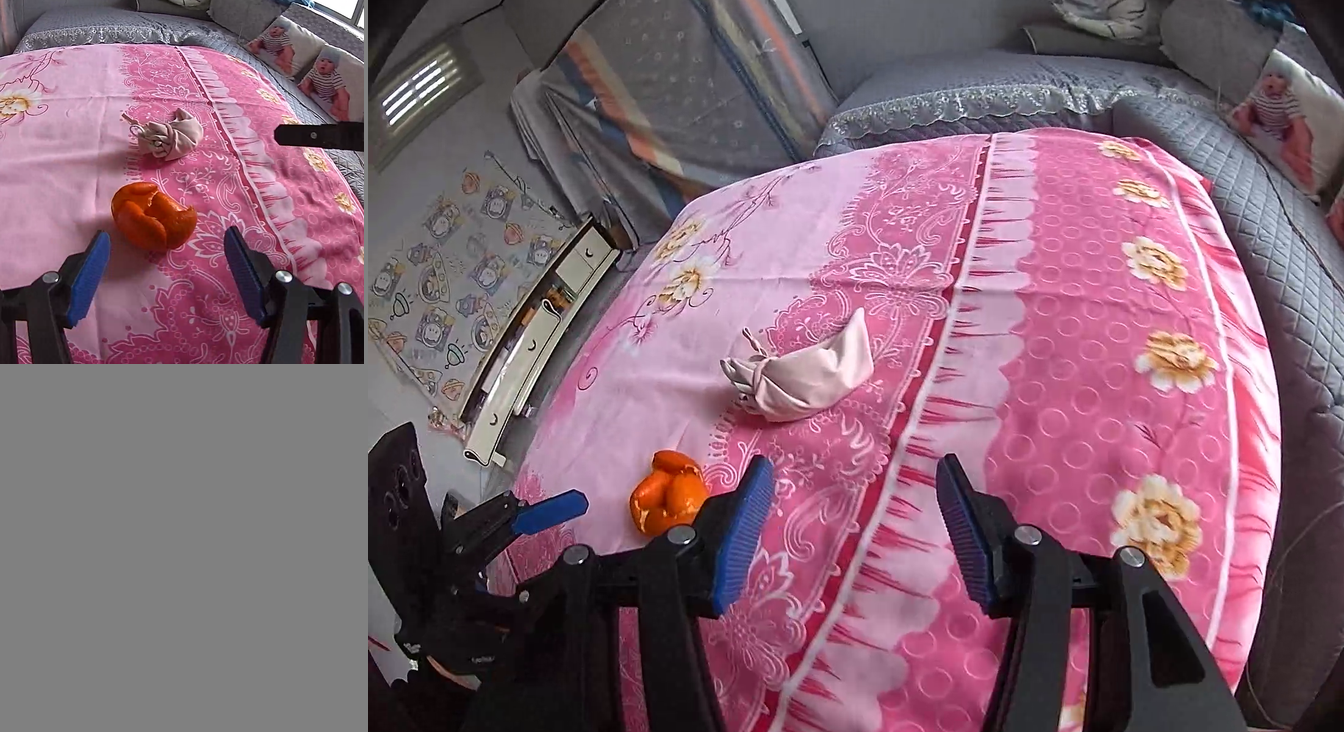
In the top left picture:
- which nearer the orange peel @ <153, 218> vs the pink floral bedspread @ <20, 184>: The orange peel.
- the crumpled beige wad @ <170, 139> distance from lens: 23.2 centimeters.
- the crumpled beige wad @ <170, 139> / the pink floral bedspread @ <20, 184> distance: 16.3 centimeters.
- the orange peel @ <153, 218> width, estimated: 6.7 centimeters.
